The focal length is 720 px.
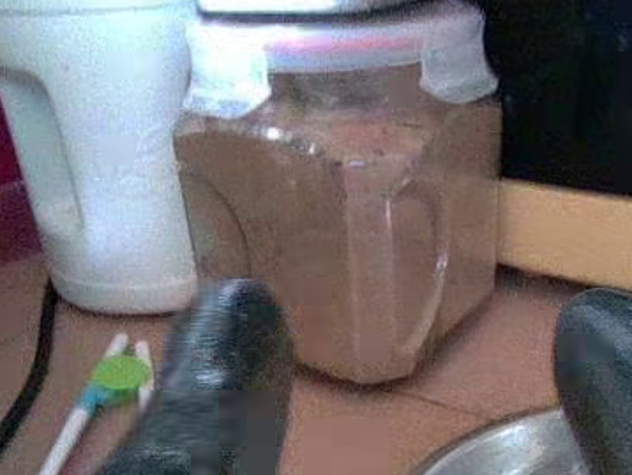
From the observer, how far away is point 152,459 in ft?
0.211

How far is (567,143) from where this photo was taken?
309 millimetres

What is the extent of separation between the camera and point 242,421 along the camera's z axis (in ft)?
0.240

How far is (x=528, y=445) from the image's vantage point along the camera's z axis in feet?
0.749

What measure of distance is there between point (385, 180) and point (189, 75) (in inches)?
4.20

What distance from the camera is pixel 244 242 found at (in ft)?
0.969

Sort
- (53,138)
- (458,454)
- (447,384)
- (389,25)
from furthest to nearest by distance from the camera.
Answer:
(53,138)
(447,384)
(389,25)
(458,454)

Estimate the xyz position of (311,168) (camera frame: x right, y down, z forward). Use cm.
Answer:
(-0.1, -2.4, 25.9)

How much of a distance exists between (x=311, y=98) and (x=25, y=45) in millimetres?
143

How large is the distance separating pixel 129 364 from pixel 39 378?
0.039 m

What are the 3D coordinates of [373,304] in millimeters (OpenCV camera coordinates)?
(23, 26, 273)

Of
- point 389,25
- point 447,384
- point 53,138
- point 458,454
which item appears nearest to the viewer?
point 458,454

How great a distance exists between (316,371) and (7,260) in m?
0.221

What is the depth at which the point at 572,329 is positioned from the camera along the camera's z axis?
0.094 metres

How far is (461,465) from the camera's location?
0.225 meters

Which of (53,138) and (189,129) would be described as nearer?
(189,129)

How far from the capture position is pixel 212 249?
12.40 inches

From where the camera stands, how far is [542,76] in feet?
0.999

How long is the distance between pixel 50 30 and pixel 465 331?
22.2 centimetres

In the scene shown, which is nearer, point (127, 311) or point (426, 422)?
point (426, 422)

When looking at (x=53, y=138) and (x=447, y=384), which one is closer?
(x=447, y=384)

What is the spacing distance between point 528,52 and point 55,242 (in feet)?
0.804

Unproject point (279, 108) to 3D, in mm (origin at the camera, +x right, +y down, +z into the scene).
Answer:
(-12, -46, 265)
